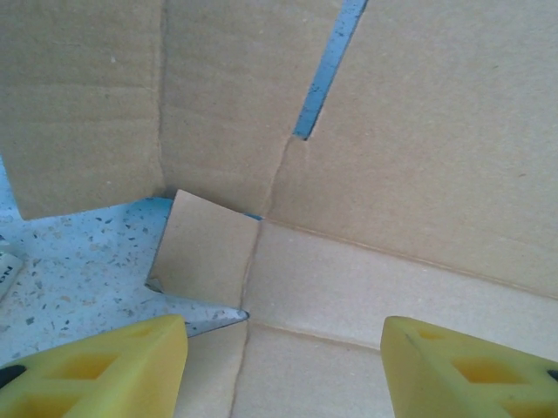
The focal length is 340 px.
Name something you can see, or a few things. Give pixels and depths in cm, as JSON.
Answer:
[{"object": "inner panel", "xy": [349, 288], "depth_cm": 18.5}]

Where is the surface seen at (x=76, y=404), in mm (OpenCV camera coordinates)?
(-32, 31, 54)

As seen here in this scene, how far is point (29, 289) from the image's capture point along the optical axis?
0.483 ft

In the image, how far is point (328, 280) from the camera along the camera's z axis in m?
0.183

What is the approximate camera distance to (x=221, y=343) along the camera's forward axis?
159 millimetres

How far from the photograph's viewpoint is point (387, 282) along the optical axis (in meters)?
0.192

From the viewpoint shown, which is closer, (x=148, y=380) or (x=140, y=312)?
(x=148, y=380)

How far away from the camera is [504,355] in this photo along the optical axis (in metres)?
0.067

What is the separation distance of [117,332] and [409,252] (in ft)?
0.537

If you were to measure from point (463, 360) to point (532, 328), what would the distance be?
0.184 meters

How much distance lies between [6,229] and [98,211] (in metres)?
0.038

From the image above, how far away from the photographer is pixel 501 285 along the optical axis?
21.1 centimetres

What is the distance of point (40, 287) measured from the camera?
149 millimetres

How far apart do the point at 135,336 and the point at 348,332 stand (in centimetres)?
12.6

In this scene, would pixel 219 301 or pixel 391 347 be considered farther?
pixel 219 301

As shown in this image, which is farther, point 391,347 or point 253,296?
point 253,296

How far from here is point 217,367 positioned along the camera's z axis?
15.5cm

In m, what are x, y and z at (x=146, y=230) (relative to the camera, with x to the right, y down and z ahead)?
(-0.066, 0.011, 0.169)
